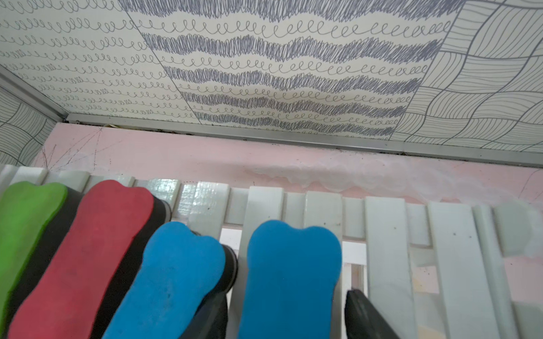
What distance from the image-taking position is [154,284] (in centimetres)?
9.4

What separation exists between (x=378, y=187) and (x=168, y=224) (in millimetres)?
379

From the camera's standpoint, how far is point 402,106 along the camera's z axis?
0.364m

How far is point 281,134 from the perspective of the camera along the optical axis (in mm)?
487

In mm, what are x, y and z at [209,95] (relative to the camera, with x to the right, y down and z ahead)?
(-117, -131, 441)

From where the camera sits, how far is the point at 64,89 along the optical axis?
53.1 centimetres

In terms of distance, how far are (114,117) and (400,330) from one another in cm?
68.1

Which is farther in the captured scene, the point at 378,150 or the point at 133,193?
the point at 378,150

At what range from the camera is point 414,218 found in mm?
110

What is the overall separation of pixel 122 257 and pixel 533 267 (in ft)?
1.675

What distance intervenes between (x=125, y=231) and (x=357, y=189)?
37.0 centimetres

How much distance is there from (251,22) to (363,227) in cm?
28.5

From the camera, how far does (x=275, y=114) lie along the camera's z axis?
1.470ft

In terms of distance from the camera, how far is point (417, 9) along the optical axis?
242 mm

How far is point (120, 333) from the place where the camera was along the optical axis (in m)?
0.088

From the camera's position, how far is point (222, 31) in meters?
0.318

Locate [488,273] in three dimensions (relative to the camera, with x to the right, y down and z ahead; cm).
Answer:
(9.6, 4.3, 9.3)

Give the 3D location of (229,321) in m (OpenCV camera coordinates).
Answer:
(-0.019, 0.064, 0.101)

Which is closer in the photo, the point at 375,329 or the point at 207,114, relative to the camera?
the point at 375,329

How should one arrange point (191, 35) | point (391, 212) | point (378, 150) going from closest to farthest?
point (391, 212), point (191, 35), point (378, 150)

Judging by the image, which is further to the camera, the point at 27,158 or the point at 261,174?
the point at 27,158

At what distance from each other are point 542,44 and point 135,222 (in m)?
0.425

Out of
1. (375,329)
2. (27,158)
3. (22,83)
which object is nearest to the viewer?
(375,329)
